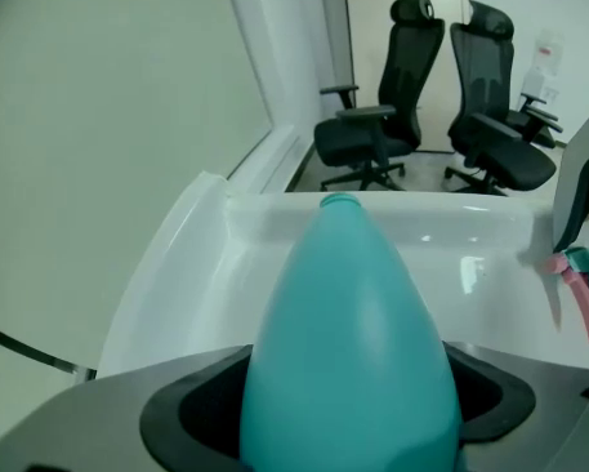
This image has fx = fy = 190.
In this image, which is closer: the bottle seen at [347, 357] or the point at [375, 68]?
The nearer one is the bottle seen at [347, 357].
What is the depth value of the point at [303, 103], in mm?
Estimated at 1638 mm.
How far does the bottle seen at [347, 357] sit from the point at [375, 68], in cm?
Roughly 200.4 cm.
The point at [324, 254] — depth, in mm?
89 mm.
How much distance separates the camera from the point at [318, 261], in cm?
Depth: 8.8 cm.
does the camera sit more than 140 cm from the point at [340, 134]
no
